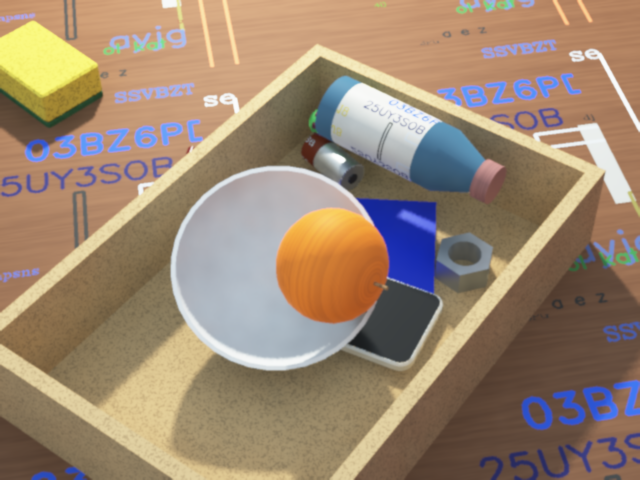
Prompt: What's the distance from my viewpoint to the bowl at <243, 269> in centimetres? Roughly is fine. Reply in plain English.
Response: From the lens, the bowl at <243, 269> is about 85 centimetres away.

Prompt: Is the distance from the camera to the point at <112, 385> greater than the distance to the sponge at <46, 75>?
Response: nope

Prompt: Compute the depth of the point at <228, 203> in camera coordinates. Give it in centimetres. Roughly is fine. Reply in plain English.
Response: Relative to the camera, the point at <228, 203> sits at a depth of 84 centimetres.

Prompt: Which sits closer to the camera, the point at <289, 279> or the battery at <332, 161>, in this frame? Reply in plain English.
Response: From the camera's viewpoint, the closer of the point at <289, 279> and the battery at <332, 161> is the point at <289, 279>.

